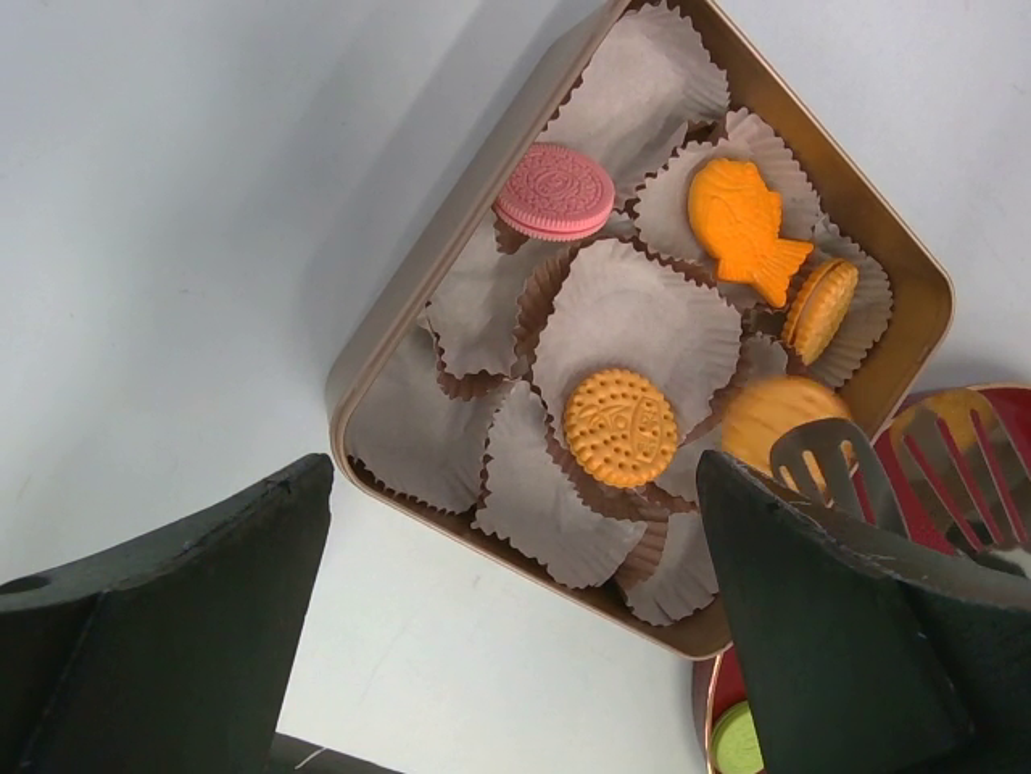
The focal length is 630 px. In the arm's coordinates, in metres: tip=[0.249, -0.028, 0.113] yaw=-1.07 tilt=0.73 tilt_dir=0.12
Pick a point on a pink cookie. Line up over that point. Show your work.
Pink cookie: at (553, 191)
Spot straight below the gripper: (443, 395)
Error right in the picture ≈ 0.040 m
Error up in the picture ≈ 0.071 m
Picture right, in the arm's axes = (cos(yaw), sin(yaw)) = (cos(-1.07), sin(-1.07)) = (0.480, -0.877)
Picture up, in the arm's axes = (-sin(yaw), cos(yaw)) = (0.877, 0.480)
Move = error right × picture right + error up × picture up = 0.040 × (0.480, -0.877) + 0.071 × (0.877, 0.480) = (0.081, -0.001) m
Goal = tip + move = (0.249, -0.028) + (0.081, -0.001) = (0.330, -0.029) m
Length of the move = √(0.081² + (-0.001)²) = 0.081 m
Lined up already (within 0.02 m)? 0.081 ≥ 0.02, so no
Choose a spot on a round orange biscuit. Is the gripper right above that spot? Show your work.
Round orange biscuit: at (621, 426)
Spot straight below the gripper: (443, 395)
Error right in the picture ≈ 0.071 m
Error up in the picture ≈ -0.017 m
Picture right, in the arm's axes = (cos(yaw), sin(yaw)) = (cos(-1.07), sin(-1.07)) = (0.480, -0.877)
Picture up, in the arm's axes = (-sin(yaw), cos(yaw)) = (0.877, 0.480)
Move = error right × picture right + error up × picture up = 0.071 × (0.480, -0.877) + (-0.017) × (0.877, 0.480) = (0.019, -0.070) m
Goal = tip + move = (0.249, -0.028) + (0.019, -0.070) = (0.268, -0.098) m
Length of the move = √(0.019² + (-0.070)²) = 0.073 m
Lined up (within 0.02 m)? 0.073 ≥ 0.02, so no
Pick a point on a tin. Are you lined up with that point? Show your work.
Tin: at (886, 226)
Spot straight below the gripper: (443, 395)
Error right in the picture ≈ 0.166 m
Error up in the picture ≈ 0.060 m
Picture right, in the arm's axes = (cos(yaw), sin(yaw)) = (cos(-1.07), sin(-1.07)) = (0.480, -0.877)
Picture up, in the arm's axes = (-sin(yaw), cos(yaw)) = (0.877, 0.480)
Move = error right × picture right + error up × picture up = 0.166 × (0.480, -0.877) + 0.060 × (0.877, 0.480) = (0.132, -0.117) m
Goal = tip + move = (0.249, -0.028) + (0.132, -0.117) = (0.381, -0.145) m
Length of the move = √(0.132² + (-0.117)²) = 0.176 m
Lined up (within 0.02 m)? 0.176 ≥ 0.02, so no
